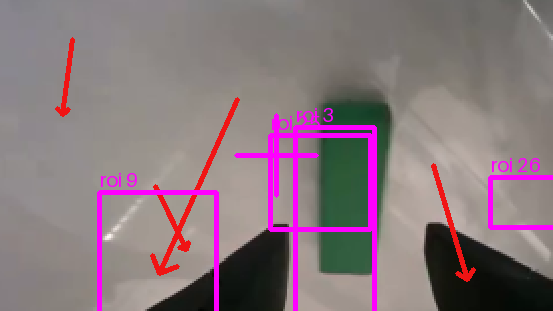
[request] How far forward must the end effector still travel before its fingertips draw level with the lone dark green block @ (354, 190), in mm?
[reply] 38 millimetres
